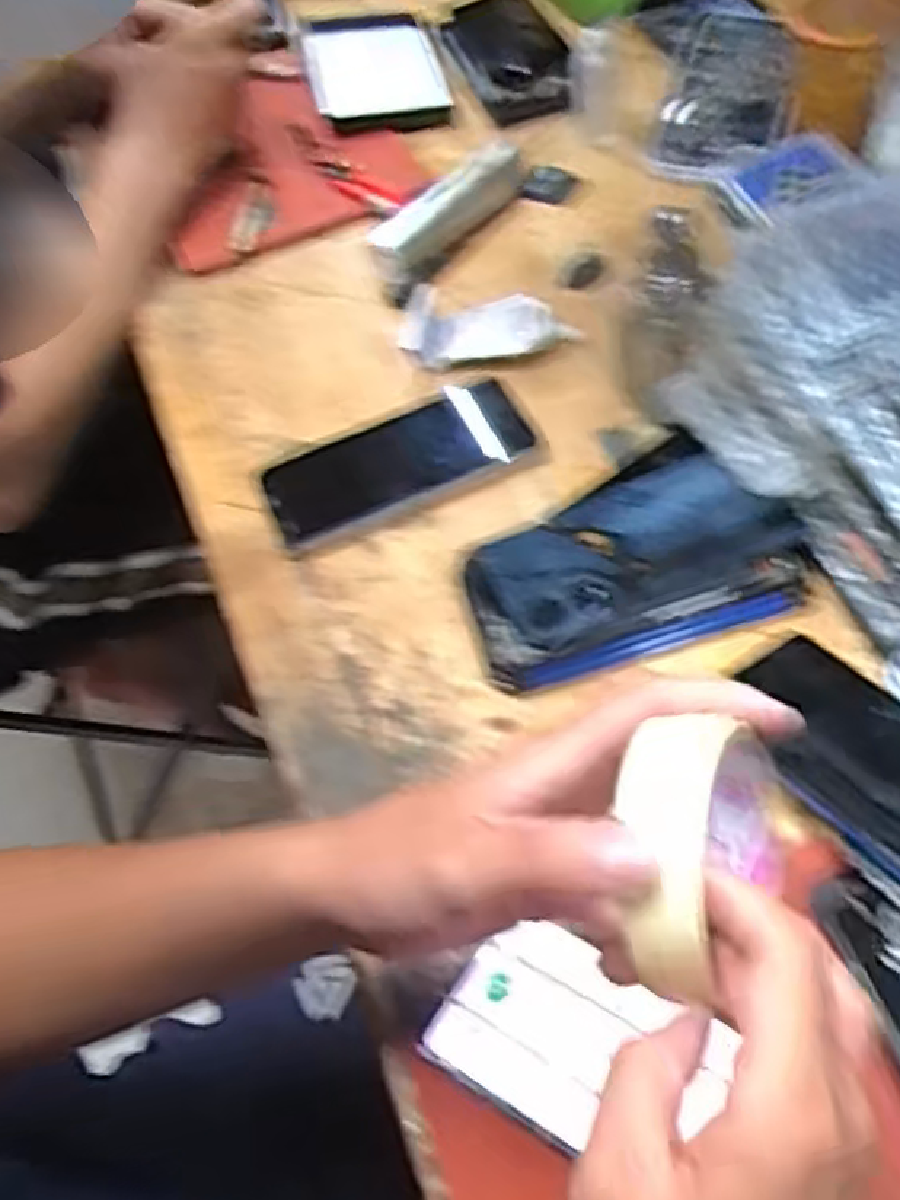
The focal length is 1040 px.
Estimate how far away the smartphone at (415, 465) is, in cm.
61.9
